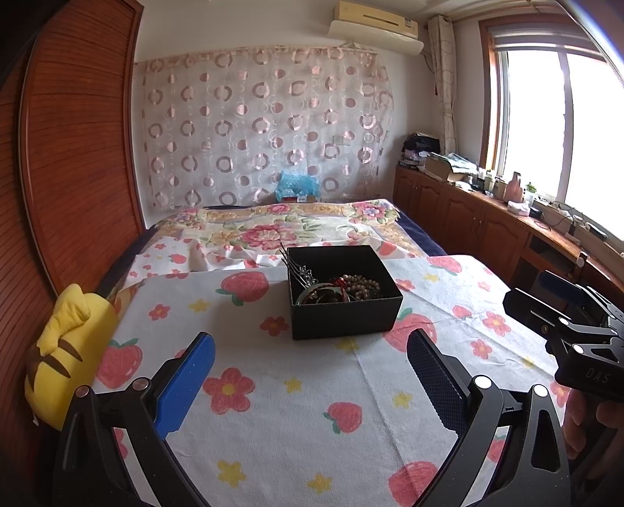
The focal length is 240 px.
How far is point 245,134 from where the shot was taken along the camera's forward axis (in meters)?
1.77

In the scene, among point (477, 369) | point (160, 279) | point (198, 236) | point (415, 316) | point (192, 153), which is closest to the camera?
point (477, 369)

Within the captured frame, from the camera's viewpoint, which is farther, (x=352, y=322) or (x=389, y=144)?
(x=389, y=144)

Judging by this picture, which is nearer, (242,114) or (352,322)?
(352,322)

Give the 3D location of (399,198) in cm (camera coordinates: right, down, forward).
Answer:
(87.1, -65.9, 219.4)

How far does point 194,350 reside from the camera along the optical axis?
0.09 metres

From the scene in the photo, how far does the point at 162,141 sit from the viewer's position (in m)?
1.61

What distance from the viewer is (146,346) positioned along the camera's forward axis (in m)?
0.24

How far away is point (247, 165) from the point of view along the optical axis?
192.1 centimetres

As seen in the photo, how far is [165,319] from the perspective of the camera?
0.29m

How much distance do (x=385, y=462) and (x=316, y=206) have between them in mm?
1415

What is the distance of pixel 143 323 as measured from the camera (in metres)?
0.28

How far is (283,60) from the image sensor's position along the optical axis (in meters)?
1.47

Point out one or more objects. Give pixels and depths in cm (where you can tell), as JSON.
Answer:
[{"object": "strawberry-print cloth", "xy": [296, 390], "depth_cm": 22.0}, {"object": "greenish bangle", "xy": [310, 293]}, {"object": "open box", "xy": [345, 312], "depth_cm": 25.8}, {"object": "bead strand", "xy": [361, 285]}]

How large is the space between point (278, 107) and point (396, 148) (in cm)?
118.9

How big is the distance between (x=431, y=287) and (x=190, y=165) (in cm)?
212.4

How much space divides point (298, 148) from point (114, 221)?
1.61 meters

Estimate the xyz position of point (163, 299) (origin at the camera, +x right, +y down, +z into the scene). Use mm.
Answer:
(-232, 54, 323)
